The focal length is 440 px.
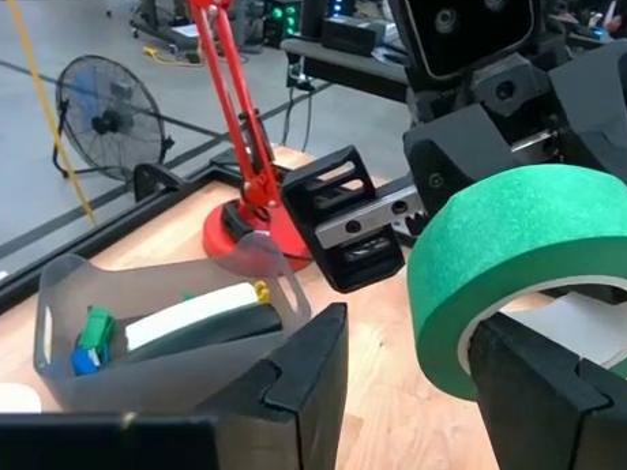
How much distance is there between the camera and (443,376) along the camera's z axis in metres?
0.102

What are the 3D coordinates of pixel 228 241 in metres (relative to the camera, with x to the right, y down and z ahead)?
(-0.099, 0.008, 0.536)

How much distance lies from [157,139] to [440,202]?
6.766 ft

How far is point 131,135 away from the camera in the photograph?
6.896 feet

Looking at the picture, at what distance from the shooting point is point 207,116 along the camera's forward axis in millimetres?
3177

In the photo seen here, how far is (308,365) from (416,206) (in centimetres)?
10.3

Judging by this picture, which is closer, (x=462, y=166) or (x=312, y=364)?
(x=312, y=364)

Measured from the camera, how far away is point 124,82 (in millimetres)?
1987

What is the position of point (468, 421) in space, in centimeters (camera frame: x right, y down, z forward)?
(14.2, 17.1, 38.7)

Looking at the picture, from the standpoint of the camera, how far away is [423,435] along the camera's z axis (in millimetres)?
373

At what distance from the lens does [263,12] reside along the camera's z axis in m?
5.090

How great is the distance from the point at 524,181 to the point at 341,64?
0.866 metres

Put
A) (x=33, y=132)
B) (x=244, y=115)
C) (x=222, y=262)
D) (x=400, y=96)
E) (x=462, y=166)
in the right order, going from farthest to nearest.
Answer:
1. (x=33, y=132)
2. (x=400, y=96)
3. (x=244, y=115)
4. (x=222, y=262)
5. (x=462, y=166)

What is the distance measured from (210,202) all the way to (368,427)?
0.393 m

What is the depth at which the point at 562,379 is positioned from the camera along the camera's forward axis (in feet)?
0.205

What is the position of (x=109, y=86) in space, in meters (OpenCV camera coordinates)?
(-0.875, -0.644, 2.020)

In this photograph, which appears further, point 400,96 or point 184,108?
point 184,108

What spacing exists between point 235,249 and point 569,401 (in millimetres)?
423

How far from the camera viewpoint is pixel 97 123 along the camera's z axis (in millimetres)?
2146

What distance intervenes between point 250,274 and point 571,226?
0.406m

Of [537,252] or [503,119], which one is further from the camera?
[503,119]

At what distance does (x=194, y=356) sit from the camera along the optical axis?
325 millimetres

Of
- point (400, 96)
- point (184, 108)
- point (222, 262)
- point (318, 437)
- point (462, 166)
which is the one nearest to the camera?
point (318, 437)
